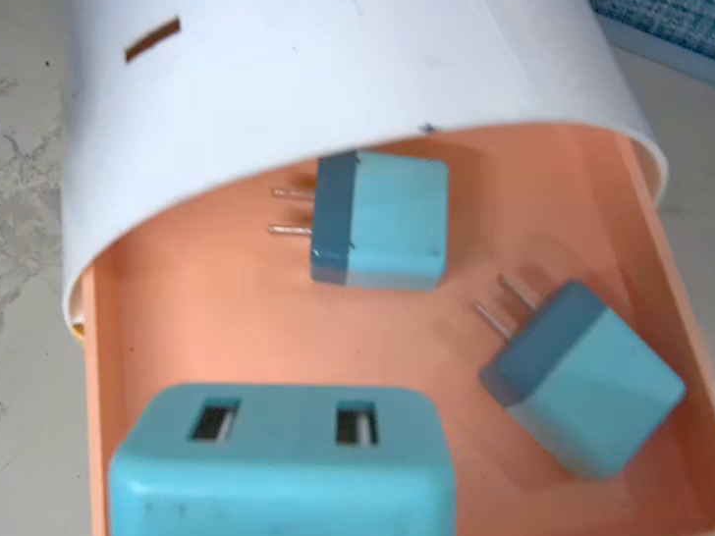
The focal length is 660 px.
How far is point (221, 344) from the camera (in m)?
0.238
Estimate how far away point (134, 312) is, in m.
0.240
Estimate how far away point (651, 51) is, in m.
0.496
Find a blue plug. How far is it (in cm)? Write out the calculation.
Position in the image: (590, 392)
Edge pixels: (516, 419), (618, 317)
Size in pixels = √((618 − 516)² + (419 − 317)²) = 144 px
Real size ≈ 4.3 cm
Distance = focal length × real size / size in pixels = 660 × 4.3 / 144 = 19.7 cm
